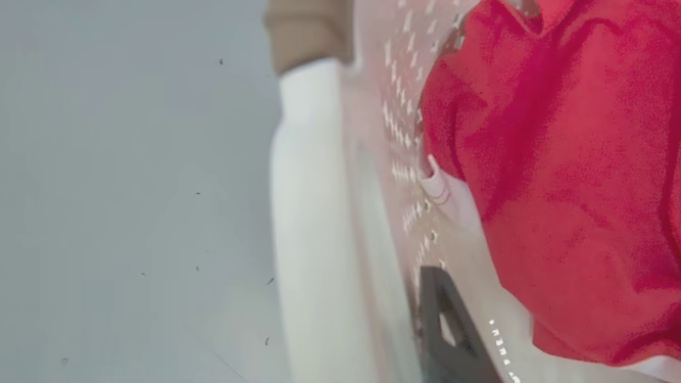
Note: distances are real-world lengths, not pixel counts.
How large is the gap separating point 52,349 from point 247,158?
11.5cm

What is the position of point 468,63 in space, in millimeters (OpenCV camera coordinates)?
(41, -41, 157)

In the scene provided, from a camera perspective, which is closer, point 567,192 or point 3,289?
point 567,192

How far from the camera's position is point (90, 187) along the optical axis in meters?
0.214

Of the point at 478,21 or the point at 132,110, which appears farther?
the point at 132,110

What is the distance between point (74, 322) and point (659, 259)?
0.738 feet

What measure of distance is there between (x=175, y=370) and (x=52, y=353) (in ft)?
0.172

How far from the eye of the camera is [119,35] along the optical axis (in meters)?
0.211

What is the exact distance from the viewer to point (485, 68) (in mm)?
158

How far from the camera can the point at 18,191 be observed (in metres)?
0.218

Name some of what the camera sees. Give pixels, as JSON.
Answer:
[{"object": "clothes", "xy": [673, 162]}]

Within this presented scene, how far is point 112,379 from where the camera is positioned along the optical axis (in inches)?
8.48

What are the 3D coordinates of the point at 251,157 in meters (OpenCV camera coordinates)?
(-0.035, -0.013, 0.205)

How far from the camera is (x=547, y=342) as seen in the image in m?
0.163

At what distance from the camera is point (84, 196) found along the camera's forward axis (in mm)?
215

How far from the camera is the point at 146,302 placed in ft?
0.698
